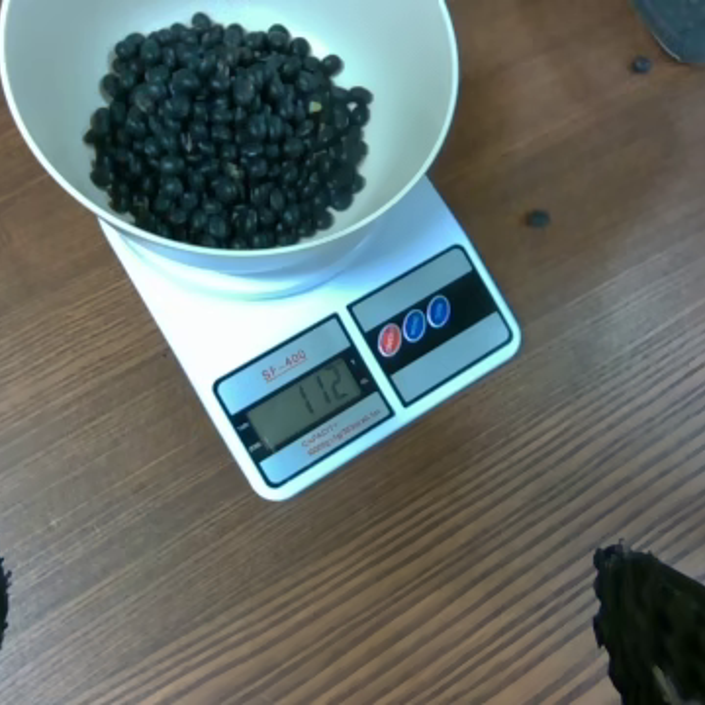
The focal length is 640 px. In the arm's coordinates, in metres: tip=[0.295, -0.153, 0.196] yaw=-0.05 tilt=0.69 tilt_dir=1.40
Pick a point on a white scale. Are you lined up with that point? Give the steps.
White scale: at (320, 363)
Where the gripper would land if it went straight down: (267, 526)
Offset right in the image ≈ 0.021 m
Offset up in the image ≈ 0.074 m
Image right, in the arm's axes = (cos(yaw), sin(yaw)) = (cos(-0.05), sin(-0.05)) = (0.999, -0.050)
Image up, in the arm's axes = (-sin(yaw), cos(yaw)) = (0.050, 0.999)
Move = offset right * image right + offset up * image up = 0.021 * (0.999, -0.050) + 0.074 * (0.050, 0.999) = (0.025, 0.073) m
Target = tip + move = (0.295, -0.153) + (0.025, 0.073) = (0.320, -0.080) m
Length of the move = sqrt(0.025^2 + 0.073^2) = 0.077 m
Lined up (within 0.02 m)? 0.077 >= 0.02, so no
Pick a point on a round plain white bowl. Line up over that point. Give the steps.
Round plain white bowl: at (394, 40)
Where the gripper would land if it went straight down: (267, 526)
Offset right in the image ≈ 0.047 m
Offset up in the image ≈ 0.207 m
Image right, in the arm's axes = (cos(yaw), sin(yaw)) = (cos(-0.05), sin(-0.05)) = (0.999, -0.050)
Image up, in the arm's axes = (-sin(yaw), cos(yaw)) = (0.050, 0.999)
Move = offset right * image right + offset up * image up = 0.047 * (0.999, -0.050) + 0.207 * (0.050, 0.999) = (0.057, 0.204) m
Target = tip + move = (0.295, -0.153) + (0.057, 0.204) = (0.352, 0.051) m
Length of the move = sqrt(0.057^2 + 0.204^2) = 0.212 m
Already lined up (within 0.02 m)? 0.212 >= 0.02, so no
